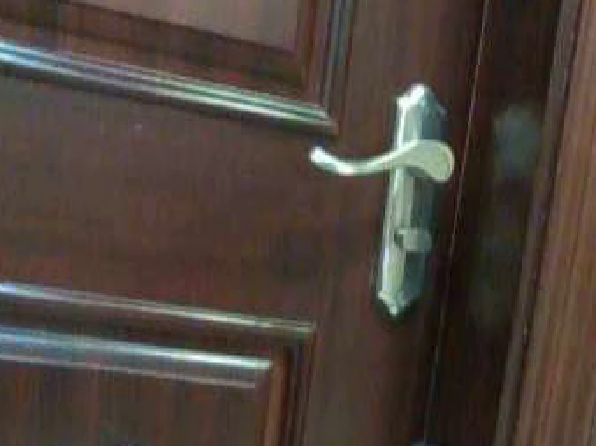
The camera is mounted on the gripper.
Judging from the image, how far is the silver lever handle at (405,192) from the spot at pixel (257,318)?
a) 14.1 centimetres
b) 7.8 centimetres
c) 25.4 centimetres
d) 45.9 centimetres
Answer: a)
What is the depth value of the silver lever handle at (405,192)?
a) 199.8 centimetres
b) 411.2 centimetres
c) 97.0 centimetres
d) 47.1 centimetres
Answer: d)
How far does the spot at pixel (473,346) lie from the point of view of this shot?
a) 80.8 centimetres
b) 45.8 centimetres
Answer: b)
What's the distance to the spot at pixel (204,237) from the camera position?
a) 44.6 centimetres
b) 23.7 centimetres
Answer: a)
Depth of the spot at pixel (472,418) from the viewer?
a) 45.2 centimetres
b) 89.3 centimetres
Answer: a)
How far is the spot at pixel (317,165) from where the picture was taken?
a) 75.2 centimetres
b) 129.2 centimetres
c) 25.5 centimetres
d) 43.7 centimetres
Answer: d)
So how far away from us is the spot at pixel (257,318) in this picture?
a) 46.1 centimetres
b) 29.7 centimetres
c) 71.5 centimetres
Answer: a)
